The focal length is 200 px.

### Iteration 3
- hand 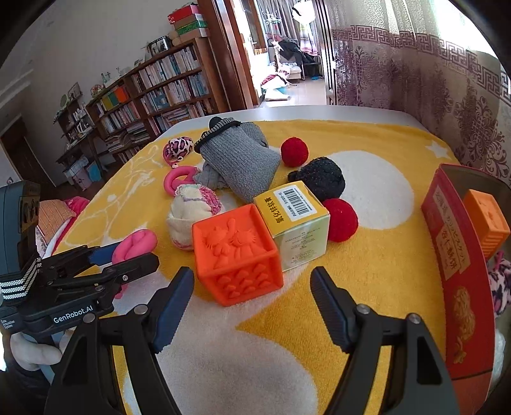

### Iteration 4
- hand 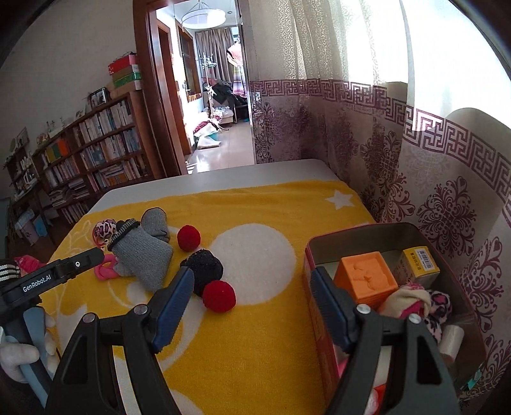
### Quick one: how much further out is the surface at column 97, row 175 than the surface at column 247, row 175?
90.6 centimetres

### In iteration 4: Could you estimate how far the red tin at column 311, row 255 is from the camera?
19.9 centimetres

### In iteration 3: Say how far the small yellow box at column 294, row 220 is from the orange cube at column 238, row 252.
4.3 centimetres

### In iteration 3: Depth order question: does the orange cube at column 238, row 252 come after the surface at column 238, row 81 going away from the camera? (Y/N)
N

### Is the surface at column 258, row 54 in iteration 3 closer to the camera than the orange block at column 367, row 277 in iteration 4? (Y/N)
N

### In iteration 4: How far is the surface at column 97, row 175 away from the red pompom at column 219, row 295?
197.2 centimetres

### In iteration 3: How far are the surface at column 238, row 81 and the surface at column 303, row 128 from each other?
141.5 centimetres

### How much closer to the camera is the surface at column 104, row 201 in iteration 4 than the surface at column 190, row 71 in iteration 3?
64.5 centimetres

